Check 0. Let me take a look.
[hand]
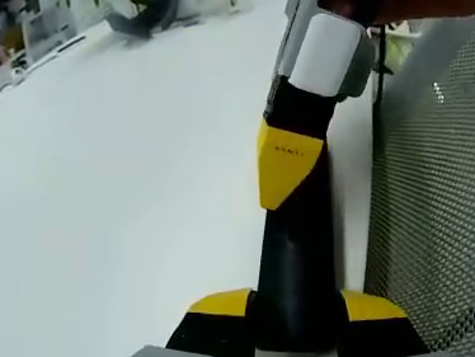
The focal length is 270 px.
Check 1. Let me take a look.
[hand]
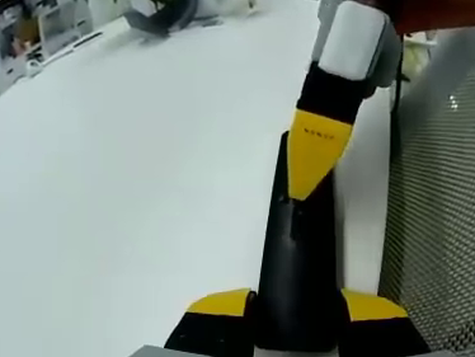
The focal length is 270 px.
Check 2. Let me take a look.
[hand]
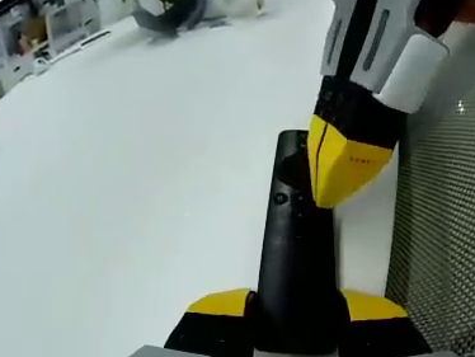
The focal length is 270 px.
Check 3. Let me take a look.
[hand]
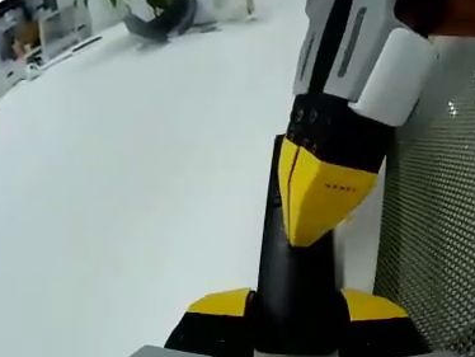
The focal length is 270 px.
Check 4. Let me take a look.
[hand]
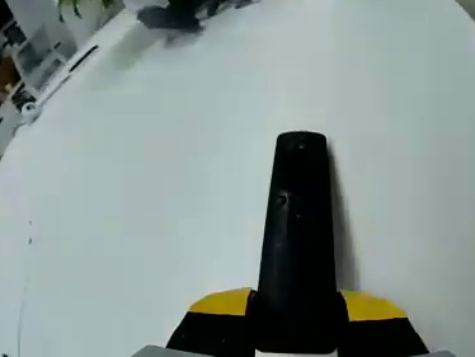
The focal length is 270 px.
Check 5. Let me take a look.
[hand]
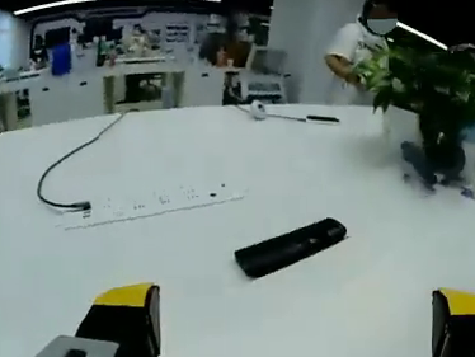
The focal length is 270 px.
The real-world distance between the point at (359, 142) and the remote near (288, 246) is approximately 51 cm.
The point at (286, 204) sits 41 cm from the camera.
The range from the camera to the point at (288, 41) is 275 cm.
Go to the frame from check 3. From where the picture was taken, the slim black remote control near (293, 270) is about 13 cm away.
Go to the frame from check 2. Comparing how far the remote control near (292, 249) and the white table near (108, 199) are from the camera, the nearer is the remote control.
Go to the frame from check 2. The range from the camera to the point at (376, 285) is 12 cm.
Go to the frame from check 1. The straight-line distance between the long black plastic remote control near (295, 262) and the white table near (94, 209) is 17 cm.
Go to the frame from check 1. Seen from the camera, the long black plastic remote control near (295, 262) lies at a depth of 13 cm.
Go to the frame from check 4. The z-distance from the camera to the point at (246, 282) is 17 cm.
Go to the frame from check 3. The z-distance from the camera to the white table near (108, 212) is 20 cm.
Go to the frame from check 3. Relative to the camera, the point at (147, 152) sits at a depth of 24 cm.
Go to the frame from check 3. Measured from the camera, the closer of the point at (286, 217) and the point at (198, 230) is the point at (286, 217).
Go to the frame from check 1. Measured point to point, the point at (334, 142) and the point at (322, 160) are 1 cm apart.
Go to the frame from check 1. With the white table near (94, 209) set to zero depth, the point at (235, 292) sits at -9 cm.
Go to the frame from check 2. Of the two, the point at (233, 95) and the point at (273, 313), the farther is the point at (233, 95).
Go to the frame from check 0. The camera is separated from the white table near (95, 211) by 20 cm.
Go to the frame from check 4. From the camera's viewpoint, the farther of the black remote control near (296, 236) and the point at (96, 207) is the point at (96, 207).
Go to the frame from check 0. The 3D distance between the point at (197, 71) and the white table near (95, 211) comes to 22 cm.
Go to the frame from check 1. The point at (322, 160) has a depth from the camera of 11 cm.
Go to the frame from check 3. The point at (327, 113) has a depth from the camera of 8 cm.
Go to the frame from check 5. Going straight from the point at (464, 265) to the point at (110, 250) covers 47 cm.
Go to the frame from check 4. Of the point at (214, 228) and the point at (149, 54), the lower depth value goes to the point at (214, 228).
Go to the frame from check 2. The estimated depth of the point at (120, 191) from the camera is 21 cm.
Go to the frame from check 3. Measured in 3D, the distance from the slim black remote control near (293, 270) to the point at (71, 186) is 22 cm.
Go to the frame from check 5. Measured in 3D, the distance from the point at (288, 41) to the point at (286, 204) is 287 cm.
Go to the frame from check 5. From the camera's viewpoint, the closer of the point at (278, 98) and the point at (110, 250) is the point at (110, 250).
